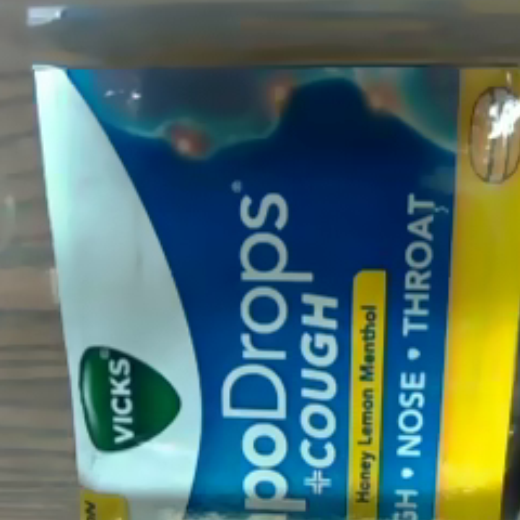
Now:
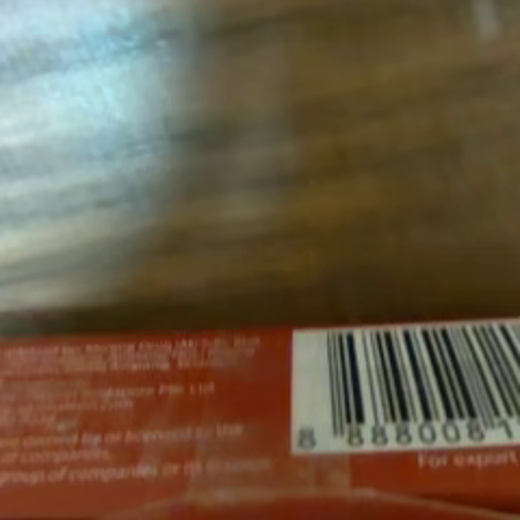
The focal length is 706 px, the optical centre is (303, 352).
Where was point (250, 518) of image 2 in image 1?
out of view
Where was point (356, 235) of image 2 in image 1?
out of view
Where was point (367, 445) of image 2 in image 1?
out of view
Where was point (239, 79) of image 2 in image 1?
out of view
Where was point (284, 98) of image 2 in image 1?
out of view
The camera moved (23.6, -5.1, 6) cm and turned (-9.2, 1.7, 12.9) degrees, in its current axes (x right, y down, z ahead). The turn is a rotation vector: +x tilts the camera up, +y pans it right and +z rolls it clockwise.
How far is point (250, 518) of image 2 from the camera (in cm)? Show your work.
In image 1: out of view, so can't triangulate
Depth by eye ≈ 5.1 cm
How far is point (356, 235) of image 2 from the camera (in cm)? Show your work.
In image 1: out of view, so can't triangulate
Depth by eye ≈ 7.6 cm
